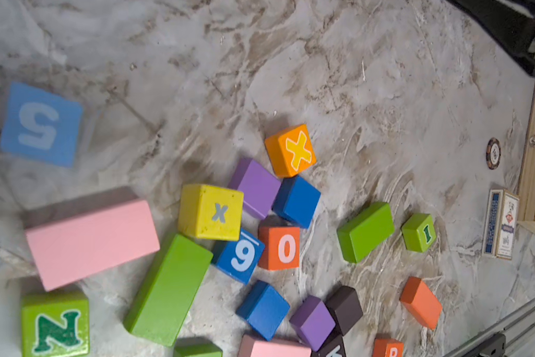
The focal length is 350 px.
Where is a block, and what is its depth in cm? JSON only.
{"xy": [155, 318], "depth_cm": 21.0}
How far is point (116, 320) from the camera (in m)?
0.211
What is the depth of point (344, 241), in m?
0.312
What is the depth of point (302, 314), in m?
0.287
